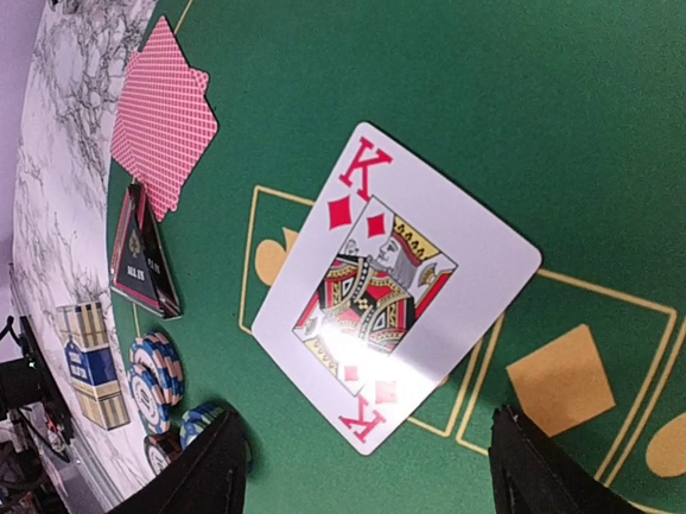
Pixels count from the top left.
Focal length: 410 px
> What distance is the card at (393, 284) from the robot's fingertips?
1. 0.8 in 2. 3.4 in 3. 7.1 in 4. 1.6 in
4.
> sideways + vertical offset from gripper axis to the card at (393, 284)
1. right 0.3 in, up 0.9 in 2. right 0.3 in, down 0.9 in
1.
